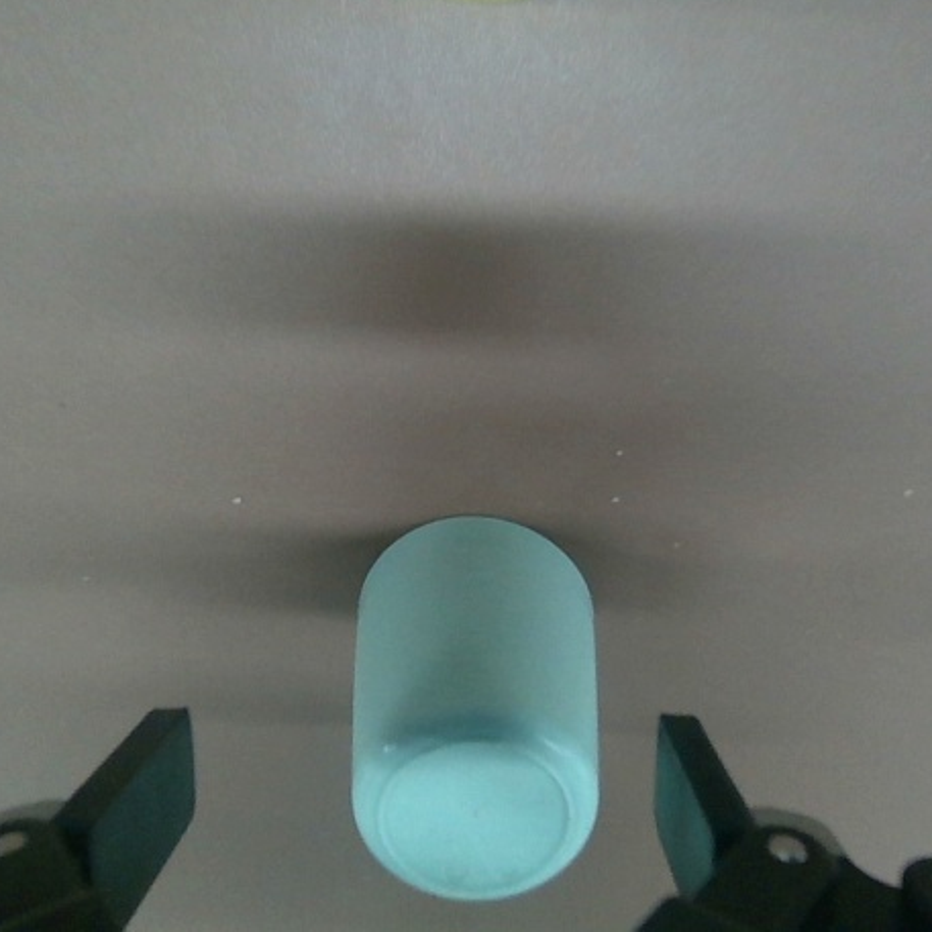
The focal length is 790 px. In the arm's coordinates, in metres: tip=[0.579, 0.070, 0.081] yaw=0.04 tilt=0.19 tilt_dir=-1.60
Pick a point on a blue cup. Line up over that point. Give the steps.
Blue cup: pixel (476, 655)
Spot straight below the gripper: (438, 668)
Error right in the image ≈ 0.008 m
Error up in the image ≈ 0.000 m
Image right, in the arm's axes = (cos(yaw), sin(yaw)) = (cos(0.04), sin(0.04)) = (0.999, 0.040)
Image up, in the arm's axes = (-sin(yaw), cos(yaw)) = (-0.040, 0.999)
Move = error right × image right + error up × image up = 0.008 × (0.999, 0.040) + 0.000 × (-0.040, 0.999) = (0.008, 0.000) m
New position = tip + move = (0.579, 0.070) + (0.008, 0.000) = (0.587, 0.070) m
Distance to move = √(0.008² + 0.000²) = 0.008 m
Lined up to begin with (within 0.02 m)? 0.008 < 0.02, so yes
